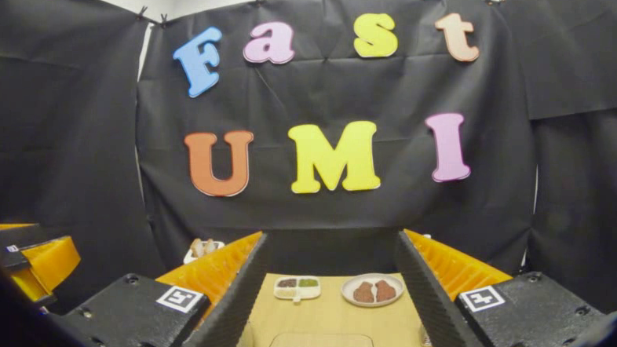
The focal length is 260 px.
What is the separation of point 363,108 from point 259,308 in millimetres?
948

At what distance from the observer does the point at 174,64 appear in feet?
3.180

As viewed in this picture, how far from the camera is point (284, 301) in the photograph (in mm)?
753

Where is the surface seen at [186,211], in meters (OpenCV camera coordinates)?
(-0.520, 0.200, 0.986)

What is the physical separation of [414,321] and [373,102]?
36.94 inches

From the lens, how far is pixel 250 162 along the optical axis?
1.022m

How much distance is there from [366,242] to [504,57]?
1235mm

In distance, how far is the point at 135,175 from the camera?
0.913 metres

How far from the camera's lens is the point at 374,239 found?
3.206 ft

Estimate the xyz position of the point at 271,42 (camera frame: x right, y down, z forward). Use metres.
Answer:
(-0.177, -0.661, 0.992)

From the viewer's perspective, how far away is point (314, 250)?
1.010 m

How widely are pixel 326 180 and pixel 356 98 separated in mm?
405

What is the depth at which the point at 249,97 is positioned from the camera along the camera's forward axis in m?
1.010

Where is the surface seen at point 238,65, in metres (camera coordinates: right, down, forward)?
(-0.322, -0.529, 0.994)

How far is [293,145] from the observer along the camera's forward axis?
1.030m

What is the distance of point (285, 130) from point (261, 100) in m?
0.186

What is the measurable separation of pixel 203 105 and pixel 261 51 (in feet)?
1.238

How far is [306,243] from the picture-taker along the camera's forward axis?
3.328 feet
